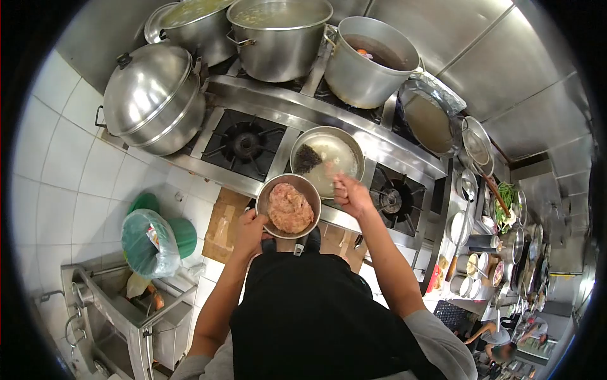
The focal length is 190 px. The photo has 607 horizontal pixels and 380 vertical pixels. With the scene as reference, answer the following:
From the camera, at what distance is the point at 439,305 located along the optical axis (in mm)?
1297

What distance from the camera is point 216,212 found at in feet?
4.322

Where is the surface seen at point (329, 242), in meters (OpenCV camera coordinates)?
(0.155, 0.301, 1.371)

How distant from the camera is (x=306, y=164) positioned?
0.717 m

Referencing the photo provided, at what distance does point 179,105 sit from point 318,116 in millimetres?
558

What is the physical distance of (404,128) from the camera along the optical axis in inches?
29.11

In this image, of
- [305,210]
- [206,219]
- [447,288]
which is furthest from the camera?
[206,219]

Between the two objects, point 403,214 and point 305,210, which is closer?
point 305,210

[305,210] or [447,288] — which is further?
[447,288]

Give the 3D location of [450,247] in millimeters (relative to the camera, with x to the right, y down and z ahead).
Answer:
(671, 223, 705)

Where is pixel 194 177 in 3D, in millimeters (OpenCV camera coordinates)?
(-793, -159, 1189)

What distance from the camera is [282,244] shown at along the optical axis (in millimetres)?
1248

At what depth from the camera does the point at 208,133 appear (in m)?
0.721

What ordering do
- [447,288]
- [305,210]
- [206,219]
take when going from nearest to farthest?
[305,210]
[447,288]
[206,219]

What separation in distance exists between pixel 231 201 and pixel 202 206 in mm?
226

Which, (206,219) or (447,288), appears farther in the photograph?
(206,219)

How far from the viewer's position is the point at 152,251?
0.887 metres

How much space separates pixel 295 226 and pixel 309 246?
79.4cm

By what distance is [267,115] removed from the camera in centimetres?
75.2

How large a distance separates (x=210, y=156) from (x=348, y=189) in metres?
0.555

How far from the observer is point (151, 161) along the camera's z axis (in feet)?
3.601

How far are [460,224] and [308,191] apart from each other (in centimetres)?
69.6

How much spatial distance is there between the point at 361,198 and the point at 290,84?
554mm
